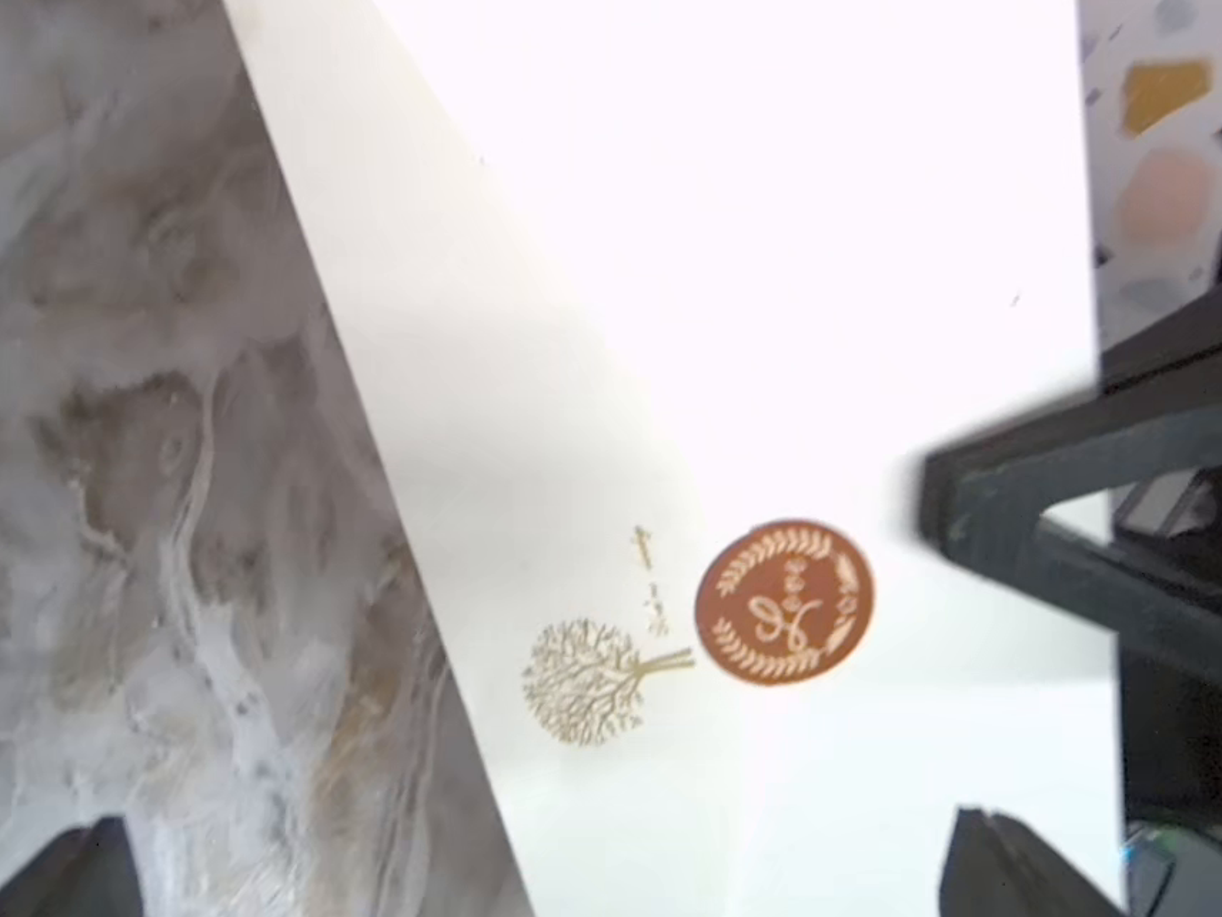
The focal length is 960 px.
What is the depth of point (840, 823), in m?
0.174
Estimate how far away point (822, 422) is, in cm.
14.6
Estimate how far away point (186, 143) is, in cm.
22.7
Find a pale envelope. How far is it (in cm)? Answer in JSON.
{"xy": [668, 97], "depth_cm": 12.7}
